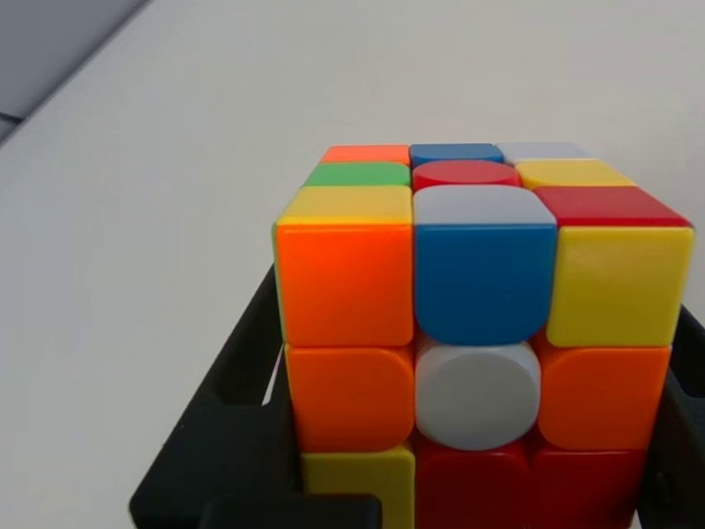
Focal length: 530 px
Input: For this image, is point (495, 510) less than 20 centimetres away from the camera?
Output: Yes
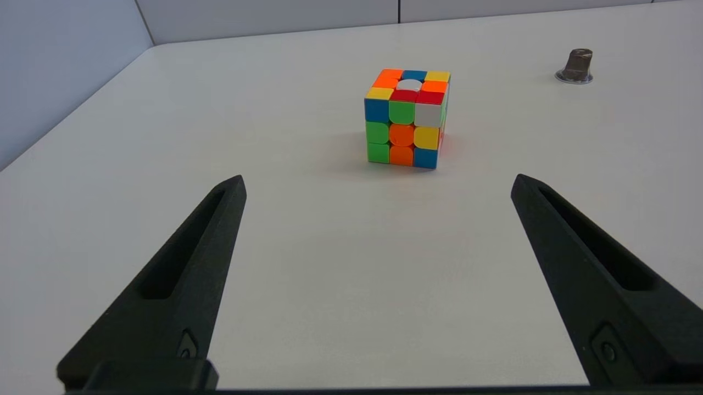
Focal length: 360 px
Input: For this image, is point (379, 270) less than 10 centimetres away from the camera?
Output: No
